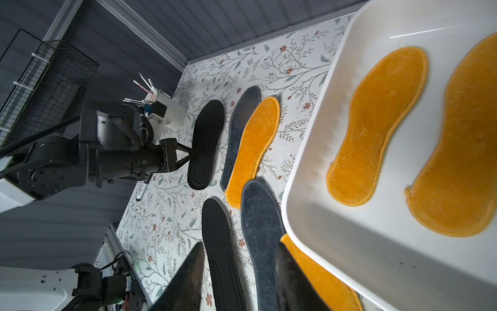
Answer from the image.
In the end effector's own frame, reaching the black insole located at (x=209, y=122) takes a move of 94 millimeters left, 66 millimeters down and 428 millimeters forward.
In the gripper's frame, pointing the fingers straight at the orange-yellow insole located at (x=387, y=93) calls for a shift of 213 millimeters right and 46 millimeters up.
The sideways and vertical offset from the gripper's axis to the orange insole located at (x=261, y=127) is 42 millimeters right and 38 millimeters down.
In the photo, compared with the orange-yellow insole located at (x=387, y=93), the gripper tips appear lower.
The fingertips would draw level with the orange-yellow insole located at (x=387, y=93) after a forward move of 204 millimeters.
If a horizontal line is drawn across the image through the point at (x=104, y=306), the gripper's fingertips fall above it.
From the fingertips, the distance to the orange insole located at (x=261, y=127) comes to 309 millimeters.
